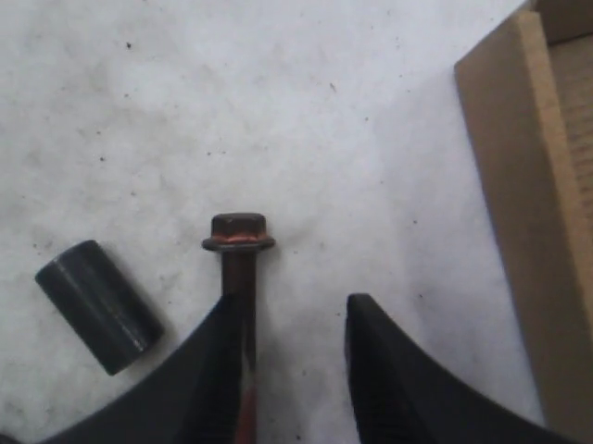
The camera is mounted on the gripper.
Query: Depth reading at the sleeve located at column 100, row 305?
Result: Approx. 11.8 centimeters.
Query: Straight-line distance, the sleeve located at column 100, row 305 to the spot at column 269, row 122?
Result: Approx. 6.9 centimeters.
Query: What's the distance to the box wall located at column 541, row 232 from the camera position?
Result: Approx. 11.3 centimeters.
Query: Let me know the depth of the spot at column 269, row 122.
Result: Approx. 13.8 centimeters.
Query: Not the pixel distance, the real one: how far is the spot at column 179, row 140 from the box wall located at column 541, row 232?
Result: Approx. 10.2 centimeters.
